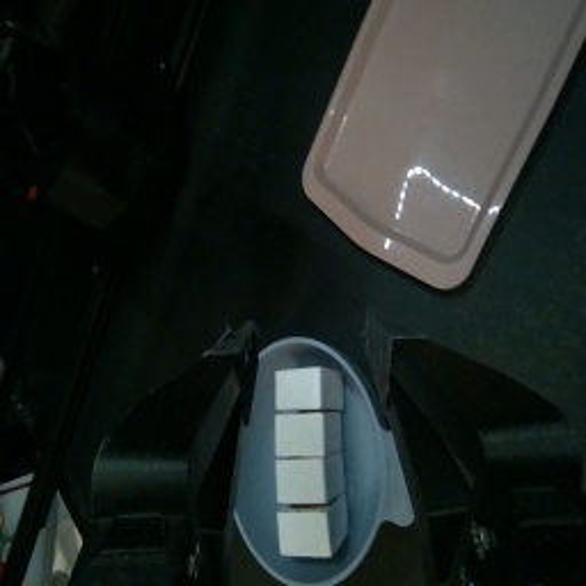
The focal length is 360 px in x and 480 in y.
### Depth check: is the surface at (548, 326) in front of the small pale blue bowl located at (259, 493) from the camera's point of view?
Yes

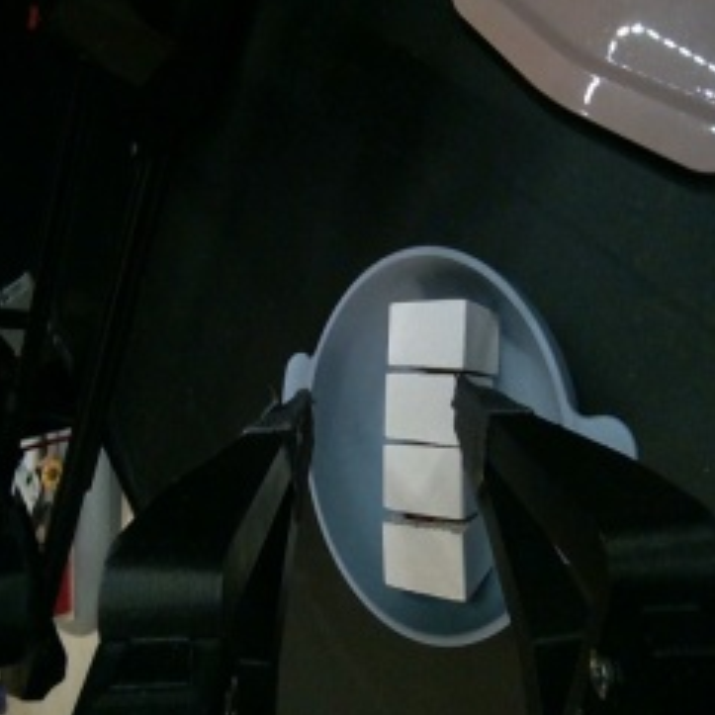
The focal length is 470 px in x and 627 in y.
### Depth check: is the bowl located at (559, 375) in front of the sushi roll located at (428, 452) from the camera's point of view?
Yes

